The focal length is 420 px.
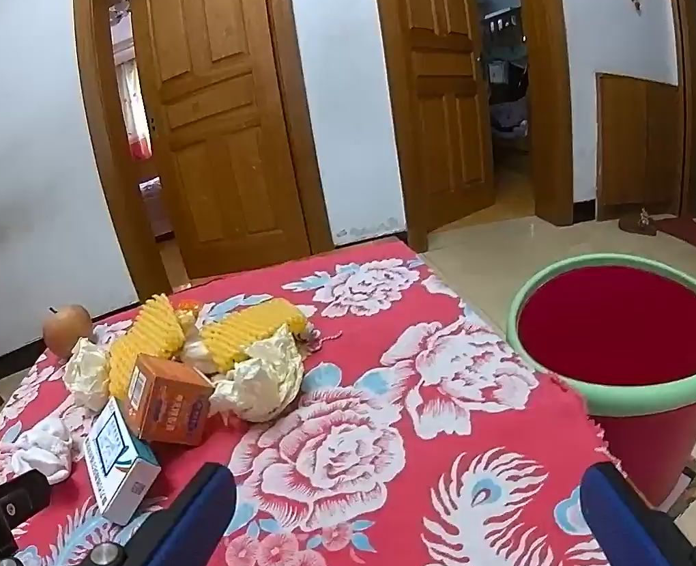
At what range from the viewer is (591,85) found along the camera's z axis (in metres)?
1.822

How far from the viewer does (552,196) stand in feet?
7.046

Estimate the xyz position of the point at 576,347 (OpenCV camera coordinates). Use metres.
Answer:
(0.286, 0.075, 0.468)

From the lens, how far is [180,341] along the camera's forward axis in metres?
0.304

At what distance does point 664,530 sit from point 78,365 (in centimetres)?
41.2

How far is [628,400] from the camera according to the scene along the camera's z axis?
0.244 metres

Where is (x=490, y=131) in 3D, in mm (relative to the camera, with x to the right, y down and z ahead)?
(878, -1008, 2484)

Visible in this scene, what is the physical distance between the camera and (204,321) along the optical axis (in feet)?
1.475

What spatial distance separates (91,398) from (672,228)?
106.20 inches

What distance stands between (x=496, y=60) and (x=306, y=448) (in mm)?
4649

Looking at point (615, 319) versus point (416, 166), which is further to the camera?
point (416, 166)

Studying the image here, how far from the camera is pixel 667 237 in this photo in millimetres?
1794

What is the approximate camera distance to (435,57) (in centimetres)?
203.3

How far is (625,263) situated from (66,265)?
2.166 metres

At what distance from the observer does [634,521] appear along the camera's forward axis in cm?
6.2

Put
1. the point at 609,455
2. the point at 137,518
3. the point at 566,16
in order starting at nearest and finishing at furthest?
the point at 609,455 → the point at 137,518 → the point at 566,16

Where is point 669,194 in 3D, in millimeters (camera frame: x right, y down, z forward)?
(2036, -670, 2106)

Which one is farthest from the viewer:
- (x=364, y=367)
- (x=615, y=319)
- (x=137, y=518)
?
(x=615, y=319)

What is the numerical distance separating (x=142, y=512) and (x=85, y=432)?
0.137 m

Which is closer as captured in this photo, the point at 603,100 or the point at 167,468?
the point at 167,468

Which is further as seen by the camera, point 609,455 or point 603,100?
point 603,100

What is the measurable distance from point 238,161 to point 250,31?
67.1cm

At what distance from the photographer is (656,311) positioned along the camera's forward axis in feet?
1.302
